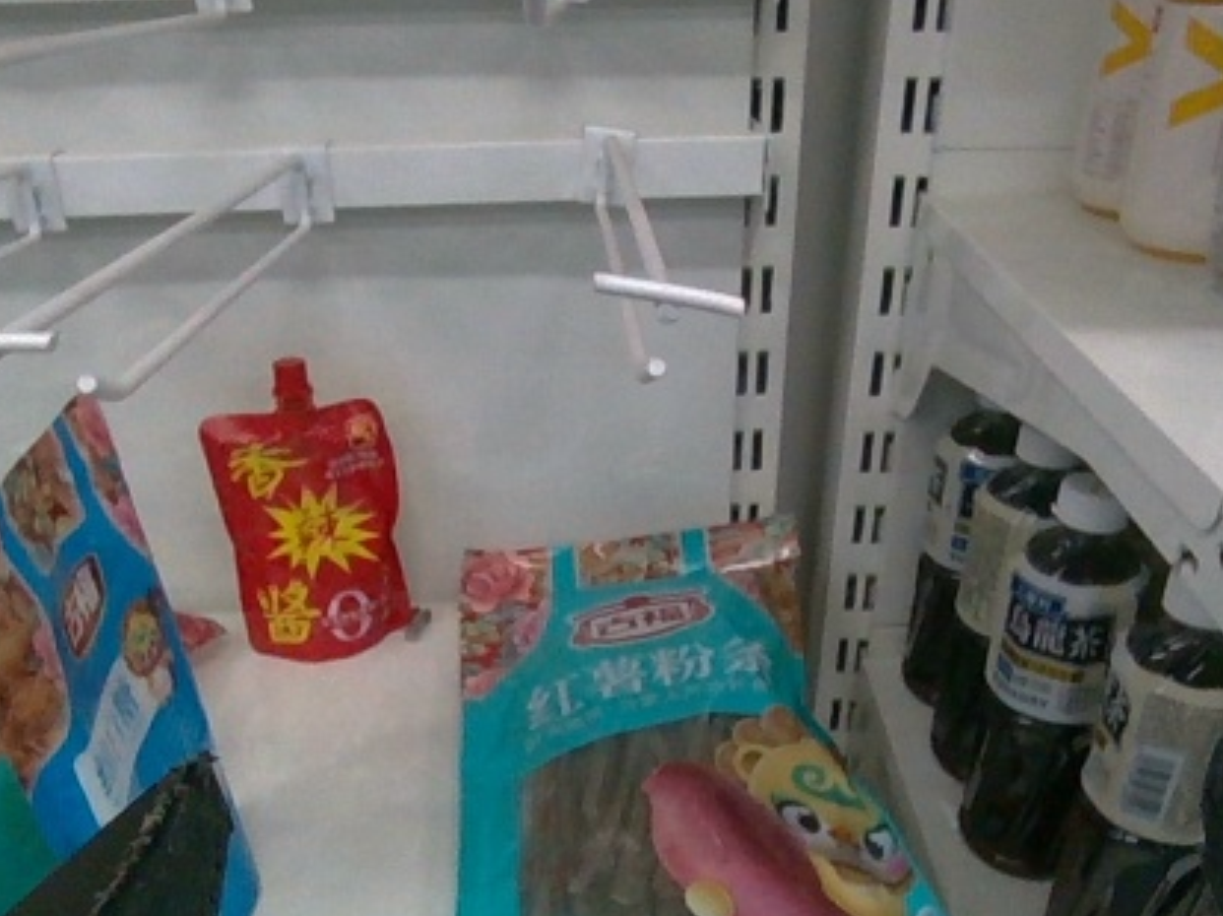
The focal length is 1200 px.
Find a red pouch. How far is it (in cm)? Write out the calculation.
Position in the image: (317, 512)
Opposite edges: (228, 529), (400, 487)
Size in the image = √((400 - 228)² + (529 - 487)²) = 177 px
True size ≈ 9.4 cm
Depth = focal length · true size / size in the image = 1200 · 9.4 / 177 = 63.7 cm
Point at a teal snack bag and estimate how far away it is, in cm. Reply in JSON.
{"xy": [704, 846], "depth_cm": 47.8}
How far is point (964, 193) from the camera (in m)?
0.63
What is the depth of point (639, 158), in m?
0.59
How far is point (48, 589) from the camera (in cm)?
40.0
